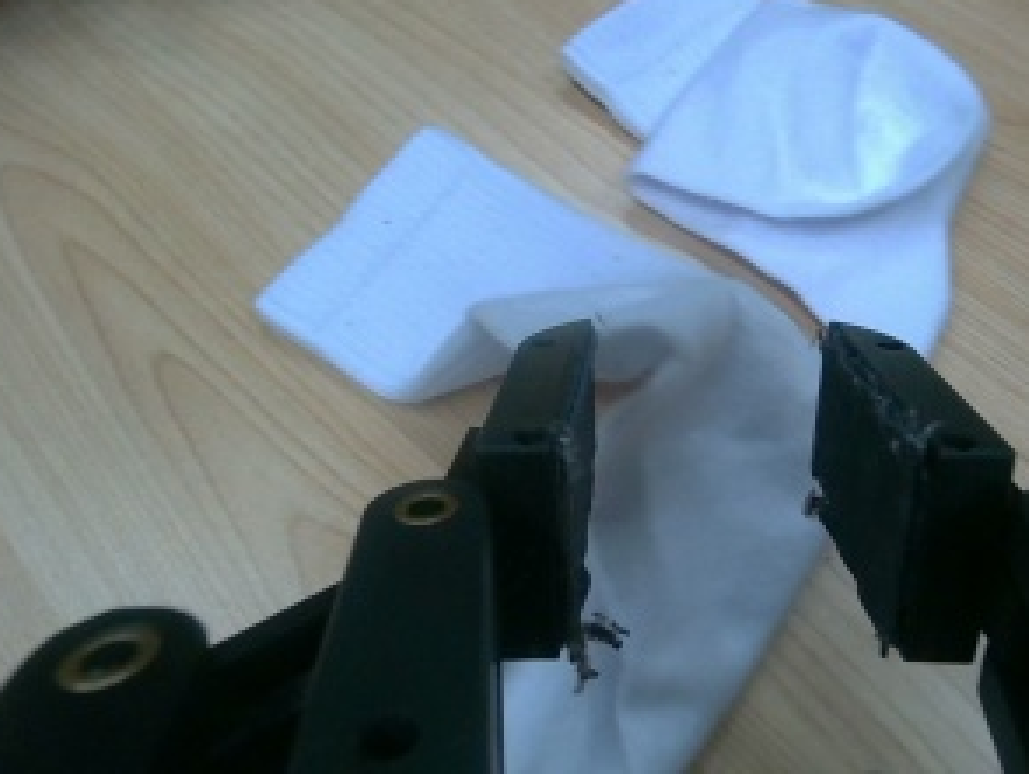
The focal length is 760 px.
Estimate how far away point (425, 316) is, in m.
0.189
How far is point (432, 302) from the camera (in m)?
0.191
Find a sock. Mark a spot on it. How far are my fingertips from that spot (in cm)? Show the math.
Where the fingertips would meet: pixel (692, 397), depth ≈ 11.2 cm
Sock: pixel (817, 134), depth ≈ 20.0 cm
Forward = object depth − fingertip depth = 20.0 − 11.2 = 8.8 cm
Right of the fingertips ≈ 4.0 cm
Down from the fingertips ≈ -6.4 cm
Distance = √(forward² + right² + down²) = √(8.8² + 4.0² + (-6.4)²) = 11.6 cm
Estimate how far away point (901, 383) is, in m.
0.085
